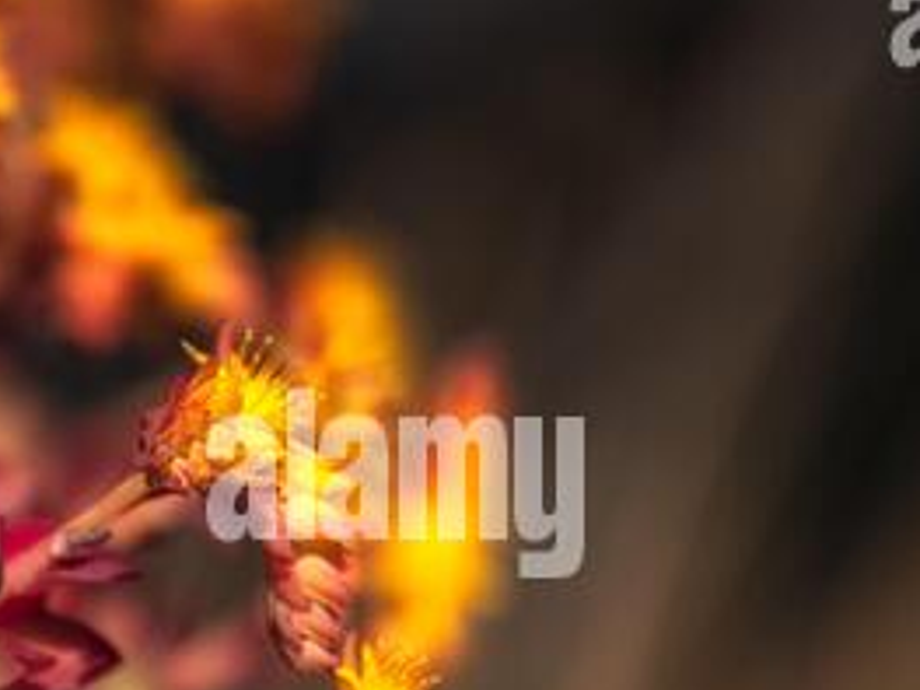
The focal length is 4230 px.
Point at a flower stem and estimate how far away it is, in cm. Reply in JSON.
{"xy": [82, 530], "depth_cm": 29.1}
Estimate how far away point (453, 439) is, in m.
0.36
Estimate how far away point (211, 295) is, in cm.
36.1
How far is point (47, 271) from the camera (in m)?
0.36
